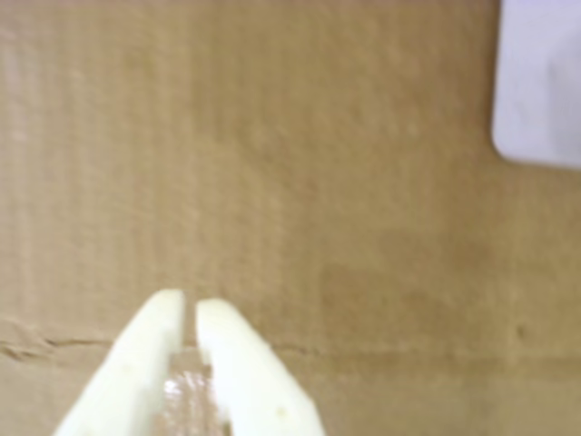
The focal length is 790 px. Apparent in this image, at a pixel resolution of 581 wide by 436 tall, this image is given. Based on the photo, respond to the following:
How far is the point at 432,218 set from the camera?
157 millimetres

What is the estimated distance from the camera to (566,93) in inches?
5.90

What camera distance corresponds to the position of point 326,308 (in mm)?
162

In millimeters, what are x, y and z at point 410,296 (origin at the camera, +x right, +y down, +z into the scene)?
(25, 19, 161)

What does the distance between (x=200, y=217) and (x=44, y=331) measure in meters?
0.041

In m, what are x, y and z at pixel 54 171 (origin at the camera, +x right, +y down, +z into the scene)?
(-0.047, -0.007, 0.154)

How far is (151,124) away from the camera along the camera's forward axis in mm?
152

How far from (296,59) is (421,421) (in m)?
0.083

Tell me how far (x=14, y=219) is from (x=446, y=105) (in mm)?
88

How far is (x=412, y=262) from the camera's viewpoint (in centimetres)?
16.0

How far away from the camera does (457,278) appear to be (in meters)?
0.161

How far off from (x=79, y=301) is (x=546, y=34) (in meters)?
0.106

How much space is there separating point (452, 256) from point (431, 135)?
2.6cm

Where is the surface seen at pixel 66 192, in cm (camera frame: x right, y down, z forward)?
(-4.5, -0.3, 15.5)

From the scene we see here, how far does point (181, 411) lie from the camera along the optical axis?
168 mm

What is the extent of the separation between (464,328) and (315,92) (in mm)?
59

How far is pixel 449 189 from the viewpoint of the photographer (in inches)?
6.14

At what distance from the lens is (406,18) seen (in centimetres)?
14.7
